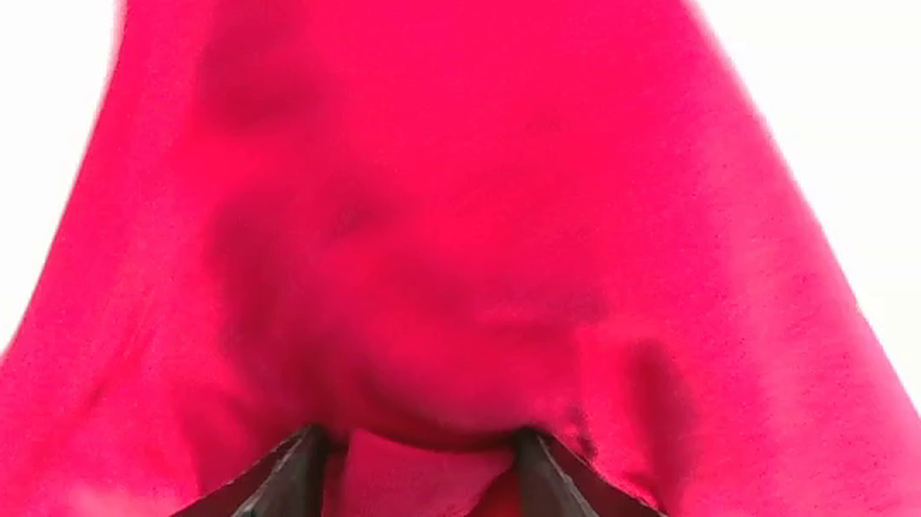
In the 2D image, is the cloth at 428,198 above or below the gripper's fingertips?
above

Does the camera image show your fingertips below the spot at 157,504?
no

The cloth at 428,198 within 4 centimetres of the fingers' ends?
no

